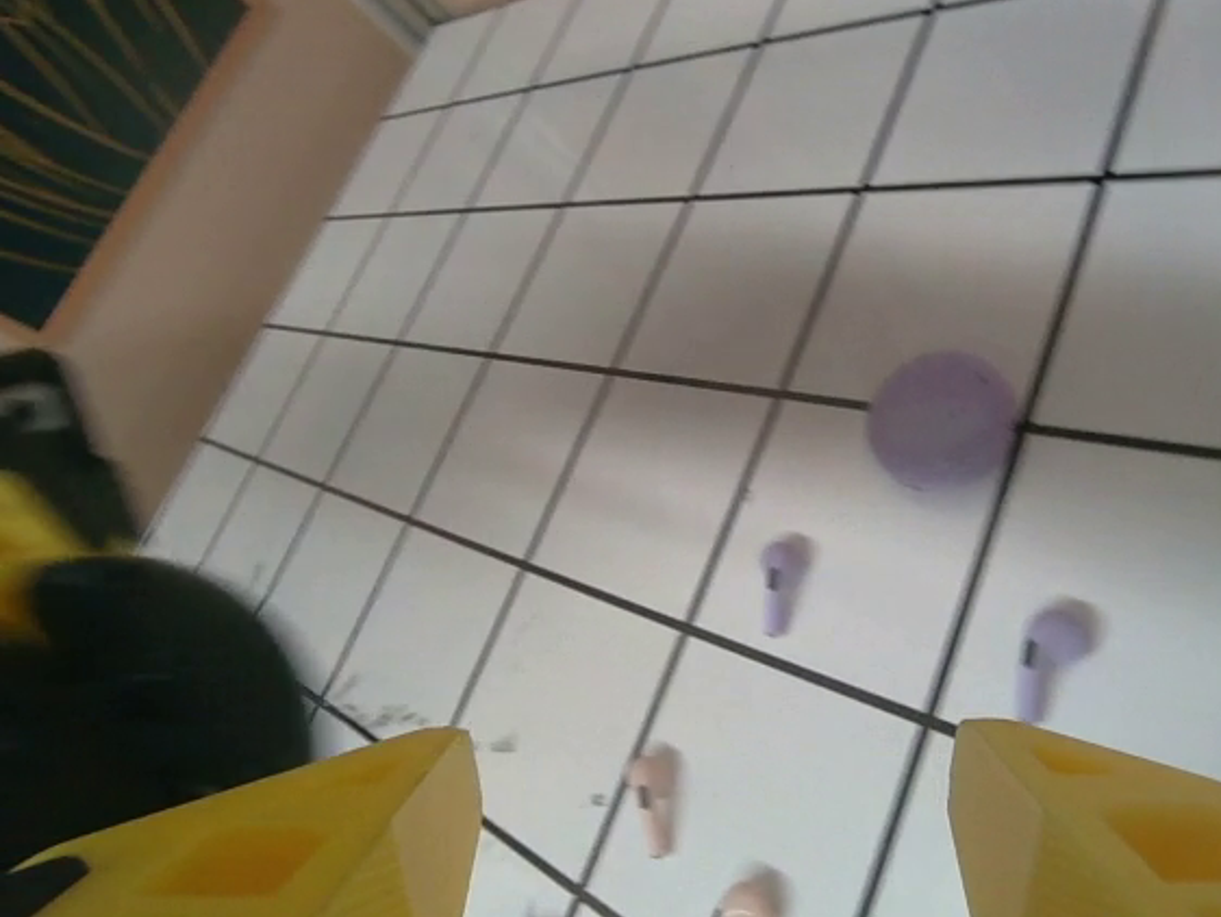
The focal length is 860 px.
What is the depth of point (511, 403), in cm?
44.7
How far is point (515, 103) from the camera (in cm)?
59.1
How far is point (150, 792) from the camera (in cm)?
9.3
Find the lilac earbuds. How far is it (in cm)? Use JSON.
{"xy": [778, 581], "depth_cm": 30.2}
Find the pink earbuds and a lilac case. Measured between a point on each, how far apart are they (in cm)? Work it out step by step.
Pink earbuds: at (652, 779), depth: about 29.9 cm
Lilac case: at (941, 418), depth: about 27.9 cm
Offset across the image: about 15.7 cm
Depth offset = 29.9 - 27.9 = 2.0 cm
Total distance = sqrt(offset across the image^2 + depth offset^2) = sqrt(15.7^2 + 2.0^2) = 15.8 cm
